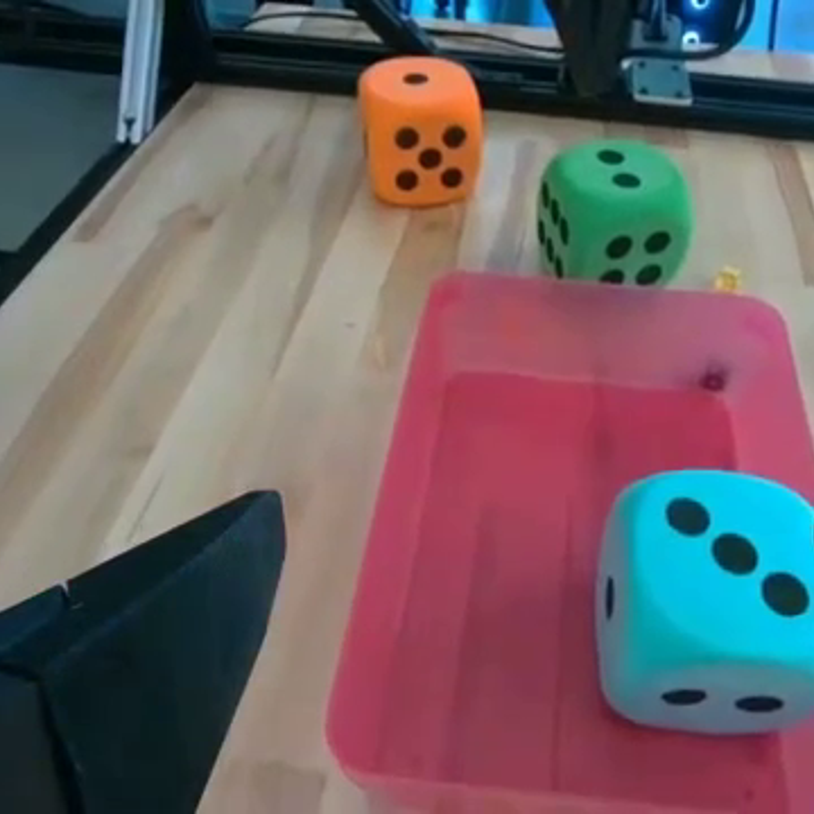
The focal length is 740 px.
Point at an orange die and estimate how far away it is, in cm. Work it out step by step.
Pixel: (419, 89)
Endpoints: (416, 58), (428, 204)
Apparent span = √((428 − 416)² + (204 − 58)²) = 146 px
Physical span ≈ 10.1 cm
Distance = focal length × physical span / apparent span = 740 × 10.1 / 146 = 51.2 cm
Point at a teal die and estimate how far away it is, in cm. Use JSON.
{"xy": [724, 645], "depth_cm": 24.5}
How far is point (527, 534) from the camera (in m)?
0.364
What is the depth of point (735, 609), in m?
0.253
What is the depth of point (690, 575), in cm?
26.1
